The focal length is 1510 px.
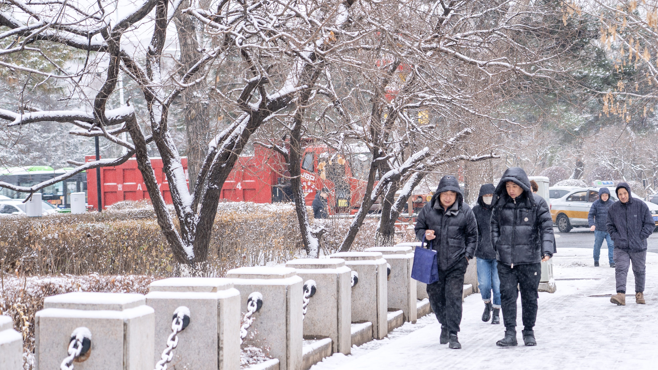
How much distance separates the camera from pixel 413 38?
728 inches

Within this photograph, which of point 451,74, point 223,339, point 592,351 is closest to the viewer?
point 223,339

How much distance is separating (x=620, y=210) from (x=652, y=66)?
6.88ft

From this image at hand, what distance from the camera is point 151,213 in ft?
117

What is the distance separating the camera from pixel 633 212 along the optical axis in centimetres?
2138

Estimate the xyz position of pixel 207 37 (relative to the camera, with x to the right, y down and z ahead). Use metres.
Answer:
(-2.34, -2.83, 28.98)

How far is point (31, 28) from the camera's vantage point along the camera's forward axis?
16.5 m

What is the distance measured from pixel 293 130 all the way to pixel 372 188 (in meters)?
3.38

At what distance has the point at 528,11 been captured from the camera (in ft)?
89.0

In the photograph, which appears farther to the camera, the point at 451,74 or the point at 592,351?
the point at 451,74

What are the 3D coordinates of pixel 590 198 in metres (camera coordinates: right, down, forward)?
(10.42, 0.53, 60.05)

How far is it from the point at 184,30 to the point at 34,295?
950 cm

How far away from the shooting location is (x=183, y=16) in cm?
2429

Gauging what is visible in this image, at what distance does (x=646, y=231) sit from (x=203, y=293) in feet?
38.5

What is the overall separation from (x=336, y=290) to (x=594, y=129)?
218 ft

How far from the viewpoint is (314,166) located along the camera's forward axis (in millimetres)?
32165

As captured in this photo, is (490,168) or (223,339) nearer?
(223,339)

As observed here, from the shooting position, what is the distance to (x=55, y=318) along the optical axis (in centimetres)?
889

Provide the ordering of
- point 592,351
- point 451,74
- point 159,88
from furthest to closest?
1. point 451,74
2. point 159,88
3. point 592,351

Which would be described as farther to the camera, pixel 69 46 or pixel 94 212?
pixel 94 212

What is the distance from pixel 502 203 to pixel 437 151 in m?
8.66

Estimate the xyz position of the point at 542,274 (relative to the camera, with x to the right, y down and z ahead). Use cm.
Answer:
(358, 149, 2522)

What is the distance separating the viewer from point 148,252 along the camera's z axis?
24334mm
